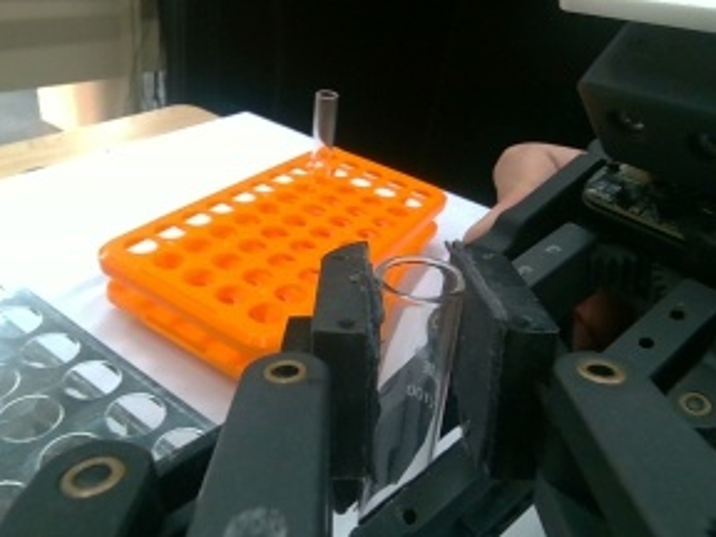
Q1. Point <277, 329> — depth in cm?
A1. Roughly 26.9 cm from the viewpoint.

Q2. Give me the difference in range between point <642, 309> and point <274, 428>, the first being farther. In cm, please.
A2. Approximately 7.2 cm.

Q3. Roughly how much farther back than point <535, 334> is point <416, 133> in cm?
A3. Depth difference is 115.5 cm.

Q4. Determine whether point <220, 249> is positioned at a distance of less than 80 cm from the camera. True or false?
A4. True

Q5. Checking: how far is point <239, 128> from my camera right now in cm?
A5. I'd estimate 60.4 cm.

